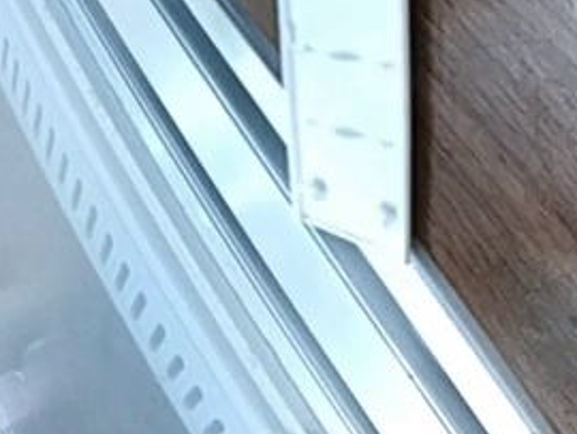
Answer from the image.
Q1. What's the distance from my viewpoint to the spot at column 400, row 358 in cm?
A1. 14.1

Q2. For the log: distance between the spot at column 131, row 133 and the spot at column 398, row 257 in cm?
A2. 9.3

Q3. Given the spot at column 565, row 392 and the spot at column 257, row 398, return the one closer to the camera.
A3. spot at column 565, row 392

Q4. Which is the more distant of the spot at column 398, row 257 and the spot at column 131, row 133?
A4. spot at column 131, row 133

